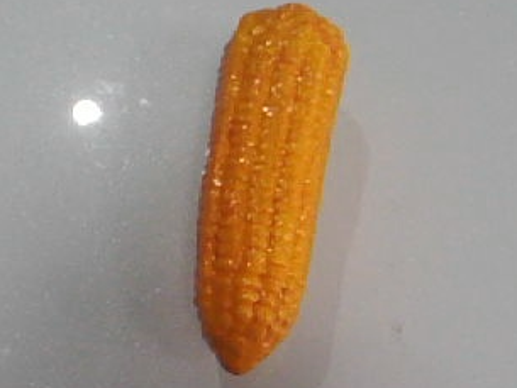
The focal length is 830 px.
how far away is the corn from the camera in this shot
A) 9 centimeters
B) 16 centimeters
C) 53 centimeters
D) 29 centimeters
D
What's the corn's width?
4 centimeters
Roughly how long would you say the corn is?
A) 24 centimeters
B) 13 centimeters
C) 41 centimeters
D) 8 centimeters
B
